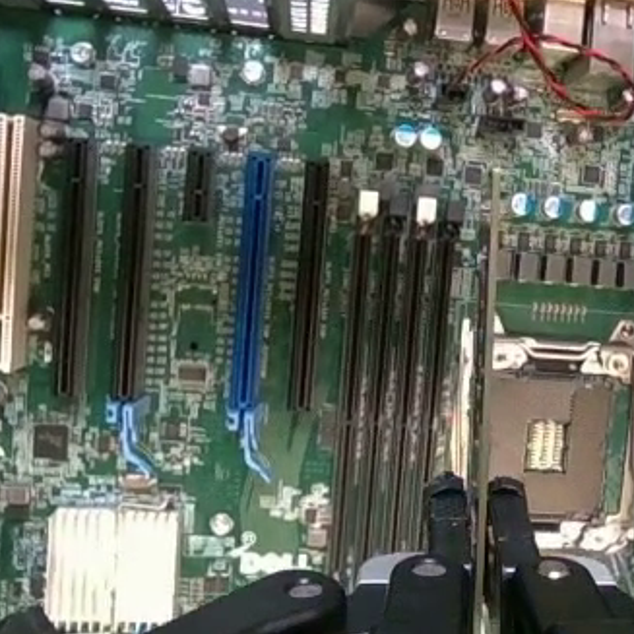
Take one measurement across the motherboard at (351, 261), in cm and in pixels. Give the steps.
Real size ≈ 19.6 cm
Edges: (351, 45), (351, 576)
Size in pixels = 576 − 45 = 531 px
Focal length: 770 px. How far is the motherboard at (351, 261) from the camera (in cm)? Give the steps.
Distance from the camera = focal length × real size / size in pixels = 770 × 19.6 / 531 = 28.4 cm
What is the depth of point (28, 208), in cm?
25.7
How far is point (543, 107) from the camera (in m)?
0.286
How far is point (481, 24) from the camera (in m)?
0.270
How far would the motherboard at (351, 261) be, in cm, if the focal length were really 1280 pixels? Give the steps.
Distance from the camera = focal length × real size / size in pixels = 1280 × 19.6 / 531 = 47.2 cm
